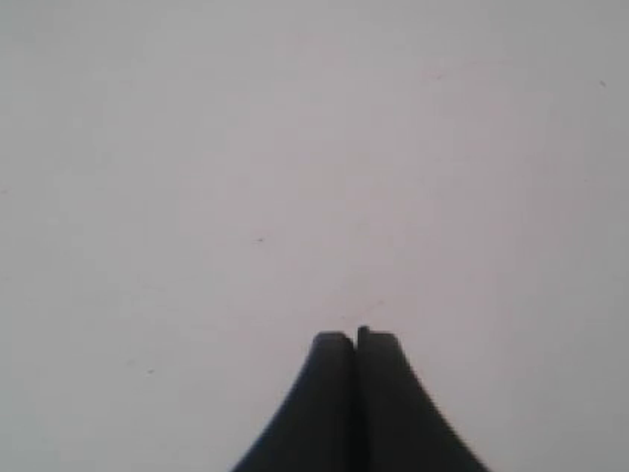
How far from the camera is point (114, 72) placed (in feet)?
1.634

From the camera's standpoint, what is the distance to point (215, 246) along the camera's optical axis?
14.39 inches

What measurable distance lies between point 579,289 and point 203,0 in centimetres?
37.5

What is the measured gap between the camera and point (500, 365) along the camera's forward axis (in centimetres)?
29.4

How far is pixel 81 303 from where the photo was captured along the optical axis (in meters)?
0.347

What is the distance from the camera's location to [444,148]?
1.325 ft

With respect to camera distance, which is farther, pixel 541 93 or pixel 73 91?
pixel 73 91

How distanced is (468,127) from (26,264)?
247 millimetres

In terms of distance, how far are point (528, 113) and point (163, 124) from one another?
21.9 centimetres

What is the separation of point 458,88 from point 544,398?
0.735 ft

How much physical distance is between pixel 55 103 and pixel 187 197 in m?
0.143

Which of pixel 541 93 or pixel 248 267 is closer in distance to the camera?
pixel 248 267

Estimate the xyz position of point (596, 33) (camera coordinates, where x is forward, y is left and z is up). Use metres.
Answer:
(0.473, -0.186, 0.134)

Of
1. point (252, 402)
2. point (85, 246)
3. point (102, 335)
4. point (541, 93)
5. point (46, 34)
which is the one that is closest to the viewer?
point (252, 402)

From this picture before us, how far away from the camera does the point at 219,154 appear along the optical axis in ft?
1.381

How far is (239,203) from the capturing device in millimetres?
388

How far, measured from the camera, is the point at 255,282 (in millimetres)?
344

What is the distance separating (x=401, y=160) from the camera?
0.399m

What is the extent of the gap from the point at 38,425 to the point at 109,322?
5.3cm

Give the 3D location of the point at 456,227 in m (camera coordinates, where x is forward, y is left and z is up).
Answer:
(0.357, -0.070, 0.004)

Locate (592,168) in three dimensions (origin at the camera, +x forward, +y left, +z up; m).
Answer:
(0.377, -0.145, 0.035)

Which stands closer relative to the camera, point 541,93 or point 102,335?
point 102,335

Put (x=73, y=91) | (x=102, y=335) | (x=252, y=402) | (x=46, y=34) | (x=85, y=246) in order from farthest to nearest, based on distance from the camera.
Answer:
(x=46, y=34) → (x=73, y=91) → (x=85, y=246) → (x=102, y=335) → (x=252, y=402)
